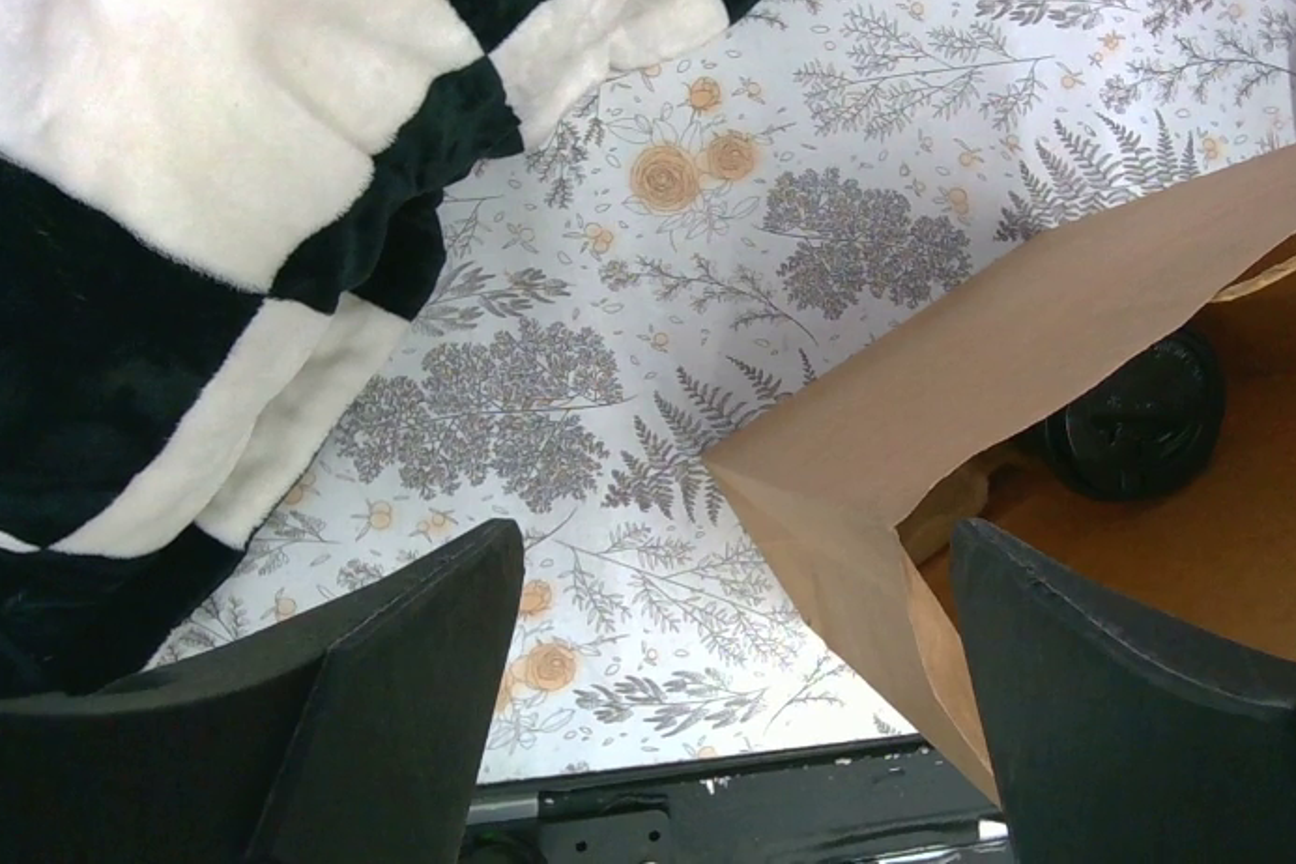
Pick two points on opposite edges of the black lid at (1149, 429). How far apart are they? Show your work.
Actual size ≈ 8.4 cm
Edge pixels: (1070, 485), (1224, 376)
Size in the image = √((1224 - 1070)² + (485 - 376)²) = 189 px
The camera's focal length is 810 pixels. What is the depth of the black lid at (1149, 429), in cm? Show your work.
Depth = focal length × actual size / size in the image = 810 × 8.4 / 189 = 36.0 cm
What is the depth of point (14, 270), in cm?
26.7
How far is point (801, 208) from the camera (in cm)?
47.7
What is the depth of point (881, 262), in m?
0.485
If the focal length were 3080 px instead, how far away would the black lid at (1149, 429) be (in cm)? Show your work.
Depth = focal length × actual size / size in the image = 3080 × 8.4 / 189 = 136.9 cm
